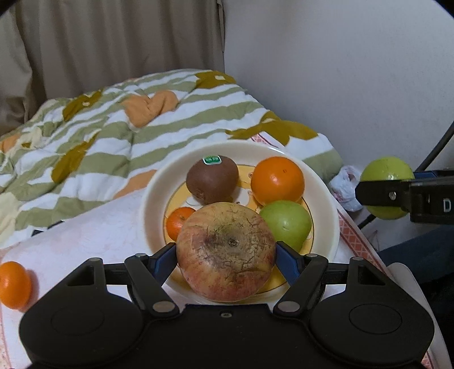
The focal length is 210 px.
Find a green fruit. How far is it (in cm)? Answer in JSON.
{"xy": [289, 222], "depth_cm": 17.0}
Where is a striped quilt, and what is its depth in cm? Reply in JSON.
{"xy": [79, 155], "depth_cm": 51.0}
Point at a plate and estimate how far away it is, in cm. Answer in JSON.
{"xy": [166, 192], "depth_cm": 22.9}
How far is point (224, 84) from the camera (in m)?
0.84
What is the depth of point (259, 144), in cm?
25.9
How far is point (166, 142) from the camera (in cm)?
60.5
